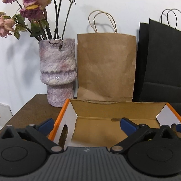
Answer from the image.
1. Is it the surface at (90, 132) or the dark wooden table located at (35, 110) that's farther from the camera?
dark wooden table located at (35, 110)
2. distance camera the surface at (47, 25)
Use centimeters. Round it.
24
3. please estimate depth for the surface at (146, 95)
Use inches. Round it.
12
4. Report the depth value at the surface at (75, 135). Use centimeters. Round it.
26
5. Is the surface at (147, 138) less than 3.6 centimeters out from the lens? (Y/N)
N.
